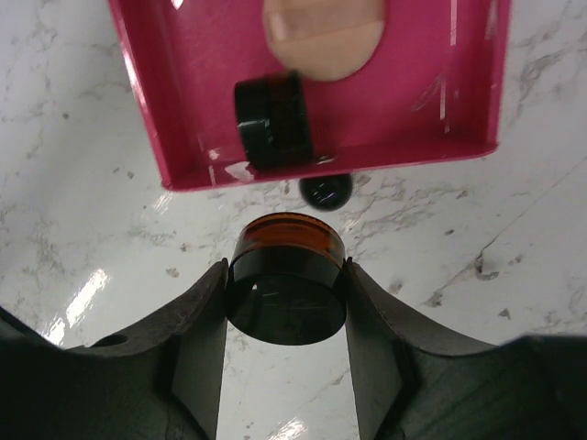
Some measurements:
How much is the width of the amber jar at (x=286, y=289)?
roughly 4.1 cm

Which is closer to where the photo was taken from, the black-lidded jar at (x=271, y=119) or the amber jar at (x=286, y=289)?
the amber jar

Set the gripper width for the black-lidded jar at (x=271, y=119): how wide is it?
roughly 3.2 cm

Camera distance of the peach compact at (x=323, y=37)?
roughly 17.3 cm

